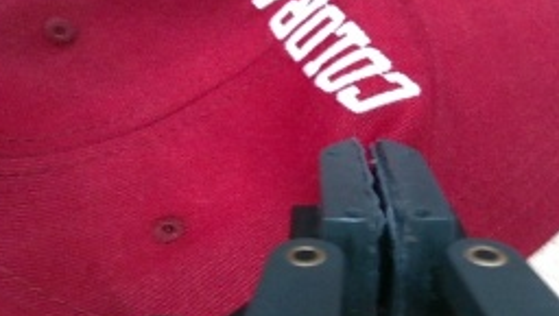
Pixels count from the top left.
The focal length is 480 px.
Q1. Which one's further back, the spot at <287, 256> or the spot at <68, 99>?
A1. the spot at <68, 99>

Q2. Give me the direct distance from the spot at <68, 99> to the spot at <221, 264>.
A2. 70mm

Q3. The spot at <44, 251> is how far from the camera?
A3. 129mm

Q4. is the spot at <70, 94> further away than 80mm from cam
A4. yes

